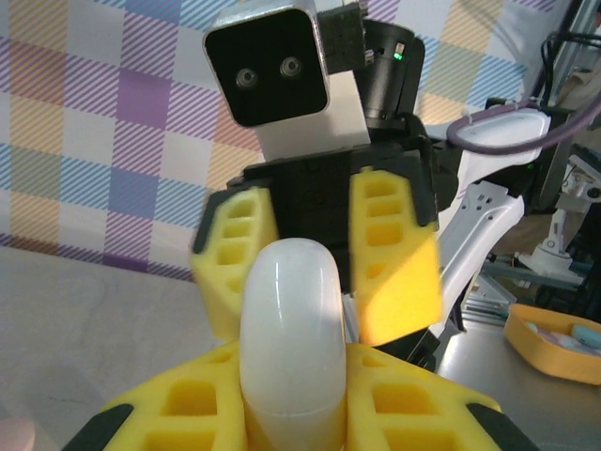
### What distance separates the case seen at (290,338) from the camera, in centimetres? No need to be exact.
About 6 cm.

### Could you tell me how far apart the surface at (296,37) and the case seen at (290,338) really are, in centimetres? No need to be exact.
About 11 cm.

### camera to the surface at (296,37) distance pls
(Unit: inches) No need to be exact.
About 5 in.

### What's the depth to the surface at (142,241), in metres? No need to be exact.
About 0.73 m.

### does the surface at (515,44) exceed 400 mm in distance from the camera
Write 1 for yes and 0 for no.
1

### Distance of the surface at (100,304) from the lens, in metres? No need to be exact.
About 0.56 m.

